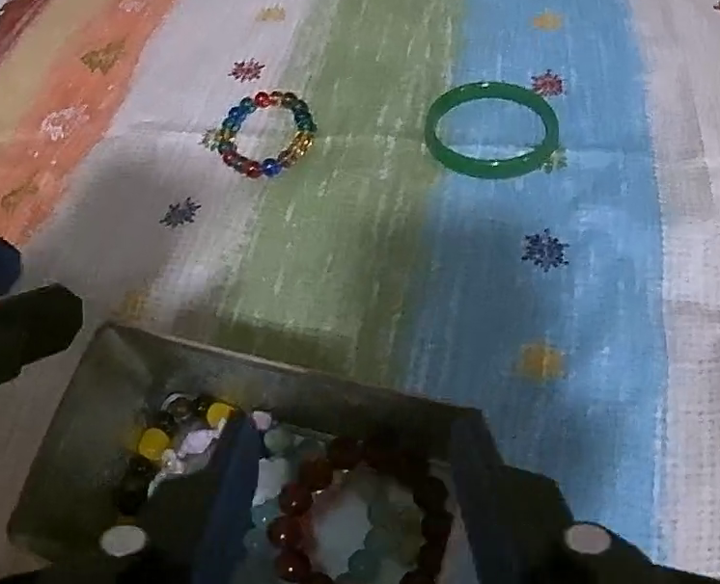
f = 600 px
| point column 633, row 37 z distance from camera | 33.8 cm |
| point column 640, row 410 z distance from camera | 22.7 cm |
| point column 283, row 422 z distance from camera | 24.1 cm |
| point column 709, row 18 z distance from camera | 34.2 cm |
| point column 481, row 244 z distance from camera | 28.1 cm |
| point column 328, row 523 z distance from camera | 22.2 cm |
